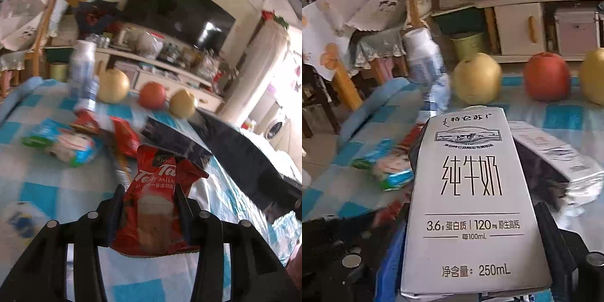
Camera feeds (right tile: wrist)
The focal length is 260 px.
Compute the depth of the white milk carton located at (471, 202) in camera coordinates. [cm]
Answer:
It's 10.6 cm away.
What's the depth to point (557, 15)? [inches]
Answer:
It's about 41.9 in away.
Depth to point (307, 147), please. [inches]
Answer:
61.2 in, roughly.
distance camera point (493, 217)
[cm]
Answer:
Roughly 10.0 cm from the viewpoint.
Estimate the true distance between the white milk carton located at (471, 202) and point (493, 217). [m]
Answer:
0.011 m or so.
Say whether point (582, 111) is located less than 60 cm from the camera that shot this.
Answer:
Yes.
